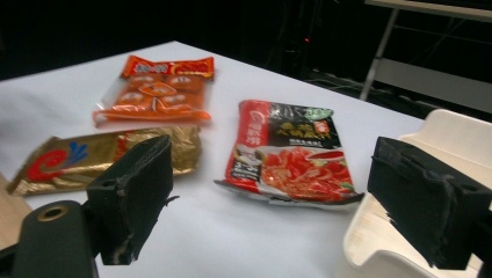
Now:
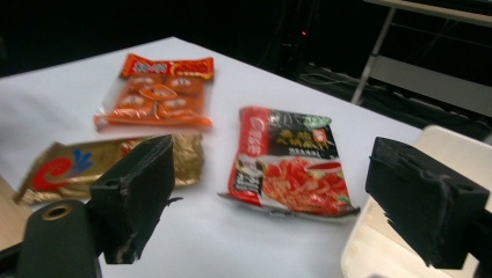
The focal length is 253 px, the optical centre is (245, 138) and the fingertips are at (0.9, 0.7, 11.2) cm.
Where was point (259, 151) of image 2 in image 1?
[258, 141]
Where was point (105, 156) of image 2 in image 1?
[100, 148]
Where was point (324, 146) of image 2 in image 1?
[326, 136]
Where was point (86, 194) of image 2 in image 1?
[80, 185]
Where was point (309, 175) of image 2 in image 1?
[310, 163]
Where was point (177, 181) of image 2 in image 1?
[174, 171]
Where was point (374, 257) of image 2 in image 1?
[381, 245]
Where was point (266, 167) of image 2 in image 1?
[265, 156]
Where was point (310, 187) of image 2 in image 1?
[311, 174]
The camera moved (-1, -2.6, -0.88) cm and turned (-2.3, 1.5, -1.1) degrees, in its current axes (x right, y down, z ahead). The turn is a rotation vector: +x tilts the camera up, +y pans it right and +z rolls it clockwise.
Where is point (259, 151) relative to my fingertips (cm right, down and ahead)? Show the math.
Same point in image 1: (258, 141)
Lens distortion: small
Without the rotation = (258, 141) rotated by (2.3, -1.5, 1.1) degrees = (251, 131)
Disparity in y = 131 - 151 = -20 px
Pixels from centre = 131 - 138 = -7 px
Depth = (focal length · move down - pixels from centre · move ahead) / disparity = (253 · (-2.6) - (-7) · (-0.88)) / (-20) = (-657.8 - 6.16) / (-20) = -663.96 / (-20) = 33.2 cm
Right of the camera = (x - centre x) · depth / focal length = (259 - 245) · 33.2 / 253 = 1.8 cm
Down from the camera = (y - centre y) · depth / focal length = (151 - 138) · 33.2 / 253 = 1.7 cm
Offset = (right, down, depth) - fingertips = (1.8, 1.7, 33.2) - (0.9, 0.7, 11.2) = (0.9, 1.0, 22.0) cm
Is that point where the fingertips would close? no
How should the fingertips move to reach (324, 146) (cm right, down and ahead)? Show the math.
Same point in image 1: (326, 136)
Lens distortion: small
Without the rotation = (326, 136) rotated by (2.3, -1.5, 1.1) degrees = (319, 127)
Disparity in y = 127 - 146 = -19 px
Pixels from centre = 127 - 138 = -11 px
Depth = (focal length · move down - pixels from centre · move ahead) / disparity = (253 · (-2.6) - (-11) · (-0.88)) / (-19) = (-657.8 - 9.68) / (-19) = -667.48 / (-19) = 35.1 cm
Right of the camera = (x - centre x) · depth / focal length = (324 - 245) · 35.1 / 253 = 11.0 cm
Down from the camera = (y - centre y) · depth / focal length = (146 - 138) · 35.1 / 253 = 1.1 cm
Offset = (right, down, depth) - fingertips = (11.0, 1.1, 35.1) - (0.9, 0.7, 11.2) = (10.1, 0.4, 23.9) cm
Is that point where the fingertips would close? no
